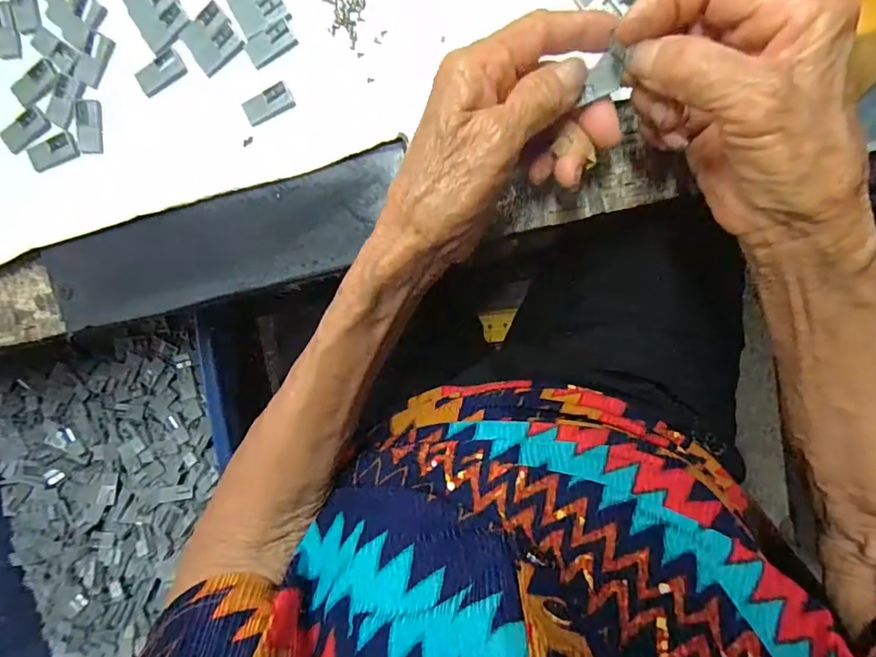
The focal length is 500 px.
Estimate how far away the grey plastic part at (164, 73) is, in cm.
27.7
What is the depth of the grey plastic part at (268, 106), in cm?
27.6
